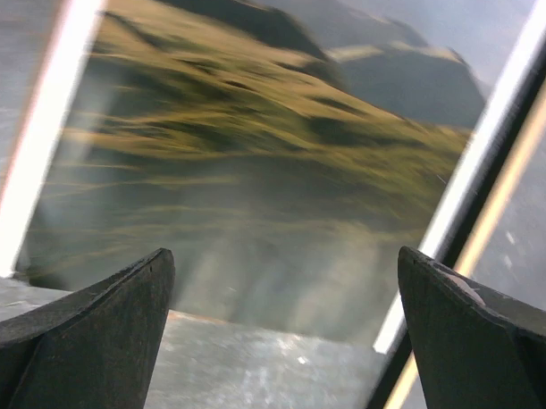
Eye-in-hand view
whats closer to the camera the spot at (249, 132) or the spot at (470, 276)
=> the spot at (249, 132)
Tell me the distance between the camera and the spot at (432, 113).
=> 28.6 cm
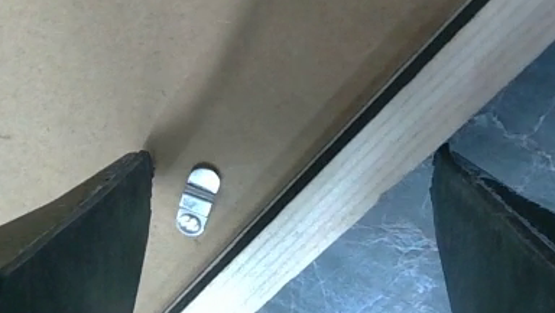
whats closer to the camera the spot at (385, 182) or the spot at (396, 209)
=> the spot at (385, 182)
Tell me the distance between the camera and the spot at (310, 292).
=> 18.8 cm
